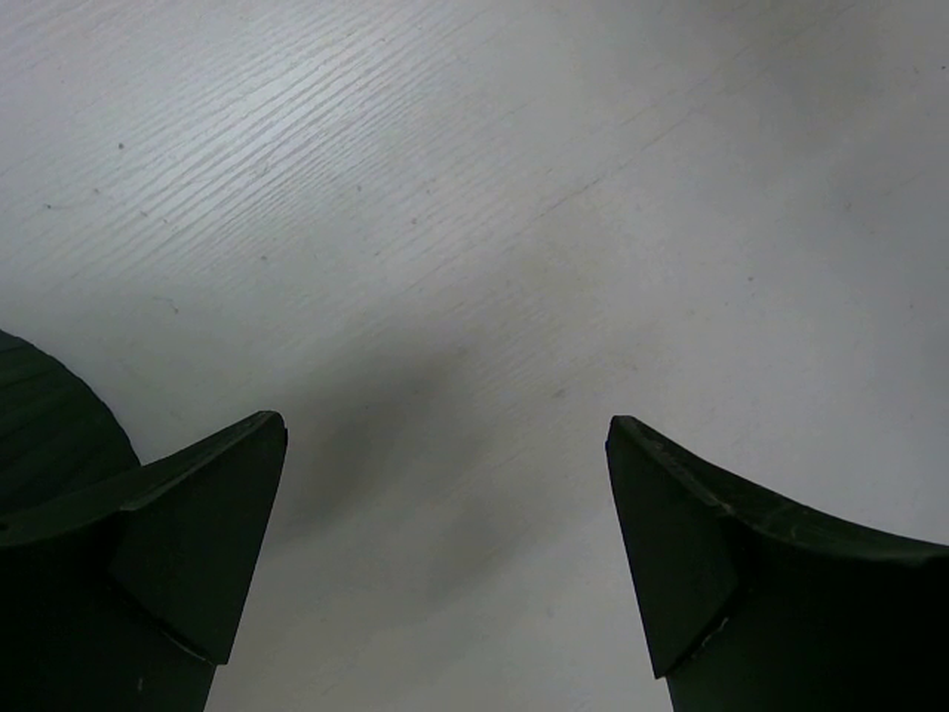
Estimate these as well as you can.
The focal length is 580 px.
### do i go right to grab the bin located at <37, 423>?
nope

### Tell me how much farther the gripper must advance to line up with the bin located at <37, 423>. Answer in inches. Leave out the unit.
1.4

